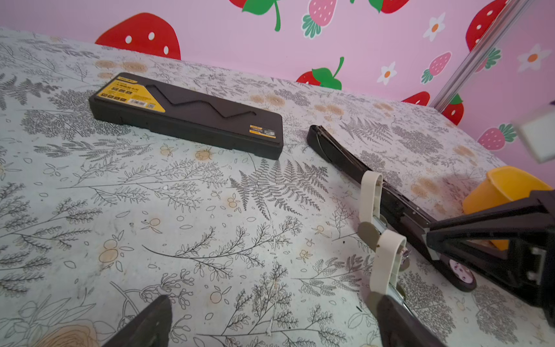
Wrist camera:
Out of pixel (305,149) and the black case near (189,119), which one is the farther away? Pixel (305,149)
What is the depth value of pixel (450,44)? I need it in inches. 26.1 inches
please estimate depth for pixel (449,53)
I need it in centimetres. 68.2 centimetres
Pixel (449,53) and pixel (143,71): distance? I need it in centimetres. 83.8 centimetres
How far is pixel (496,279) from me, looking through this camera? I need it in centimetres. 18.0 centimetres
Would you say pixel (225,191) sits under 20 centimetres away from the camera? No
